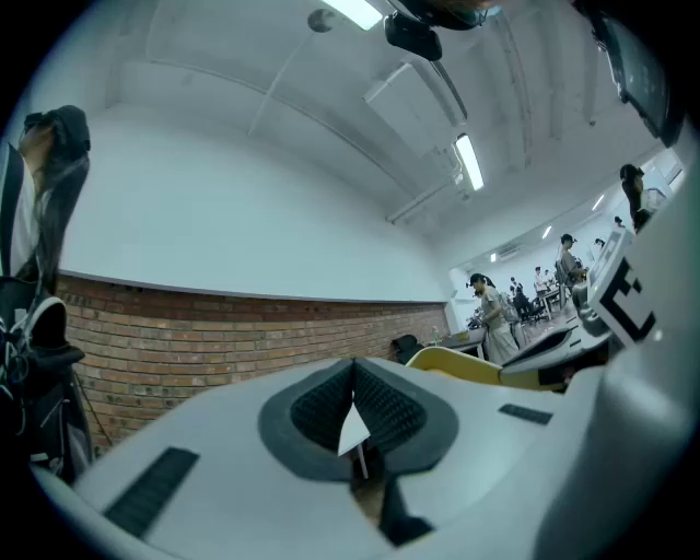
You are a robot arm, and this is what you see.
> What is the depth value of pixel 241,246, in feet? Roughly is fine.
3 feet
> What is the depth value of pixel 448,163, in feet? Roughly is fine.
6 feet
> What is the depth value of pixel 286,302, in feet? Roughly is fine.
4 feet
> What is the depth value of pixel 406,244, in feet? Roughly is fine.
9 feet
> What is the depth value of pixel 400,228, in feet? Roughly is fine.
9 feet
